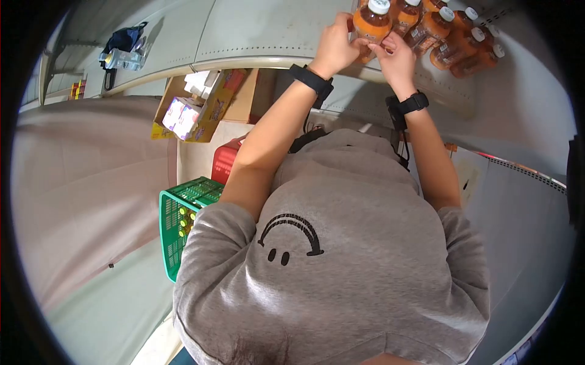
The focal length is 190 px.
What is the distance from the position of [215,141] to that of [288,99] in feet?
4.509

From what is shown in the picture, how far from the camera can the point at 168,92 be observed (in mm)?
637

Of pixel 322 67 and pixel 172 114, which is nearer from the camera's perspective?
pixel 322 67

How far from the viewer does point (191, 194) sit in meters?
0.725

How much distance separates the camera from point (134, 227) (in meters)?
1.018

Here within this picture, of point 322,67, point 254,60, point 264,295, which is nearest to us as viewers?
point 264,295

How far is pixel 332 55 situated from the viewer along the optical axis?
0.233 m

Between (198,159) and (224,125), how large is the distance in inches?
16.26

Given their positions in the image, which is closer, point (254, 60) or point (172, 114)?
point (254, 60)

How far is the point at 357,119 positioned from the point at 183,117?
0.966 m

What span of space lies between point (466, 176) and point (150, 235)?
6.622ft

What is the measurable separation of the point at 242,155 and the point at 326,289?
21.6 centimetres

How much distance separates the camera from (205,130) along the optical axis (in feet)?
2.393

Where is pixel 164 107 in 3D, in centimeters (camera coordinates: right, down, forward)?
(-61.5, -35.0, 65.3)

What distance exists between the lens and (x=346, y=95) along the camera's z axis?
0.939 m

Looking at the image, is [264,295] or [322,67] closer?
[264,295]

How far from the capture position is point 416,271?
12.8 cm

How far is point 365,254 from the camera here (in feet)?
0.468

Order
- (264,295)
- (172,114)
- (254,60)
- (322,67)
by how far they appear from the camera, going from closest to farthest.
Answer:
(264,295) < (322,67) < (254,60) < (172,114)

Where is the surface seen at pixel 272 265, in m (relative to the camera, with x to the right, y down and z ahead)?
(-0.020, 0.067, 0.140)

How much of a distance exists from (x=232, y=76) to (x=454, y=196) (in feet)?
2.706

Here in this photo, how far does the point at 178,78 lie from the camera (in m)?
0.632

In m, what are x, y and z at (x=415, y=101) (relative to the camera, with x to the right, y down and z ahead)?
(0.190, -0.129, 0.234)
